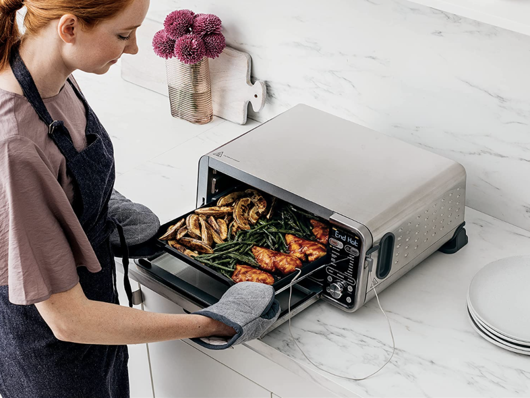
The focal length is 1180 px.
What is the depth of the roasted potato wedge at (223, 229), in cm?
268.0
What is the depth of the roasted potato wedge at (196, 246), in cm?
261.7
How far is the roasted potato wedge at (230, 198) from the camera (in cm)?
275.2
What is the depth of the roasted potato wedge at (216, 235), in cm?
266.0
